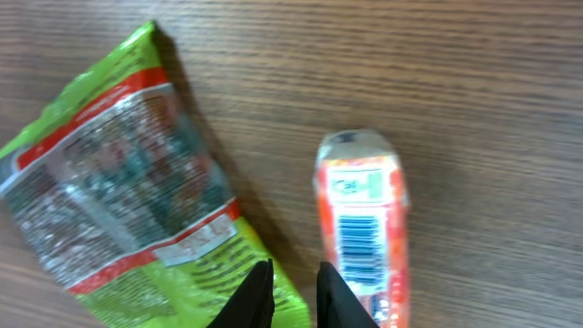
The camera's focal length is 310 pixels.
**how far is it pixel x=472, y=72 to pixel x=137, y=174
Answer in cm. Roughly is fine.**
15 centimetres

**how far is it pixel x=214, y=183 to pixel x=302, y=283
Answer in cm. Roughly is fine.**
7 centimetres

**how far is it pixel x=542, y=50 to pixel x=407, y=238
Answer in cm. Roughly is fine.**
10 centimetres

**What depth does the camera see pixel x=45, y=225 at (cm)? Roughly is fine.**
17 centimetres

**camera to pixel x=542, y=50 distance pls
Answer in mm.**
119 millimetres

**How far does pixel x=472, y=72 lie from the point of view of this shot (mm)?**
127 millimetres

